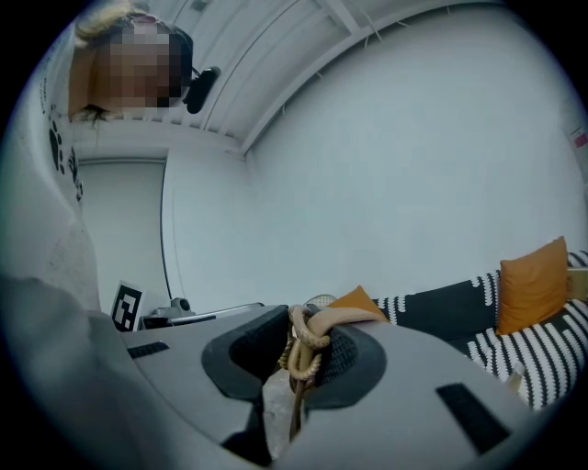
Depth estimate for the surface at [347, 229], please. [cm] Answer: 111 centimetres
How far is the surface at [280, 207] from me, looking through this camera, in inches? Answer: 63 inches
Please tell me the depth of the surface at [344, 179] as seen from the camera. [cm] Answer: 110 centimetres
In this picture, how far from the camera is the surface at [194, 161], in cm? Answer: 139 centimetres
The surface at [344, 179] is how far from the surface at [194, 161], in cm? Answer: 178 centimetres
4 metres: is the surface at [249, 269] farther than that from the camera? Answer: No
